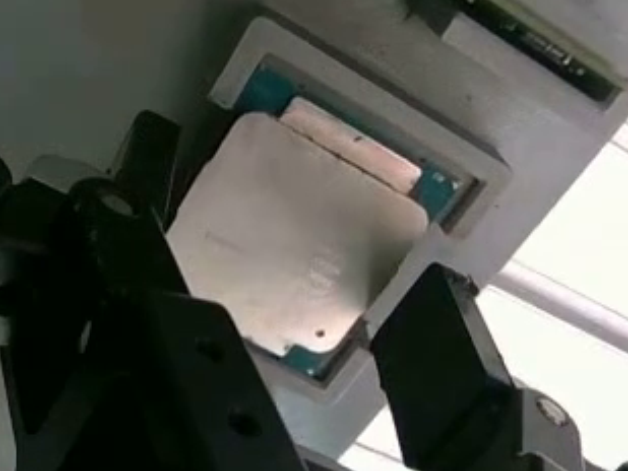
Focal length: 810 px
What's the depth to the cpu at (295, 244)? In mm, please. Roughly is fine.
156

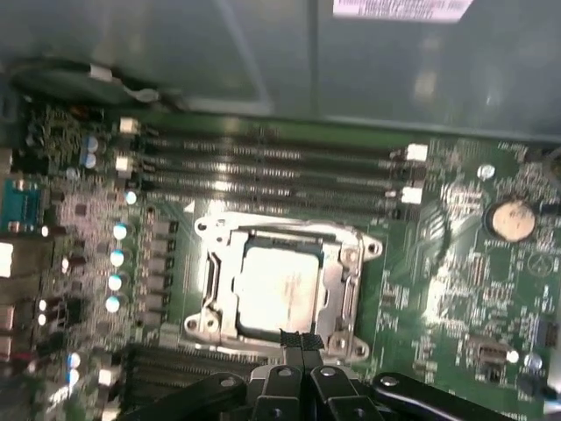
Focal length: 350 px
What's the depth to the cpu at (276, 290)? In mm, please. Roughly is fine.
185

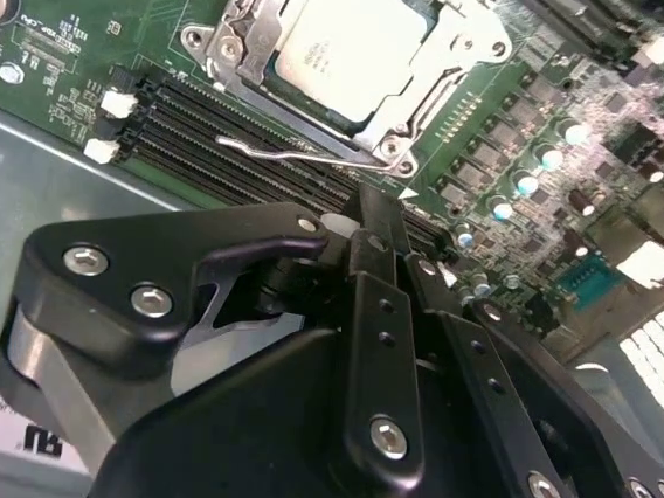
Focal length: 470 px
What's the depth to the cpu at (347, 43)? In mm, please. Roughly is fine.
158

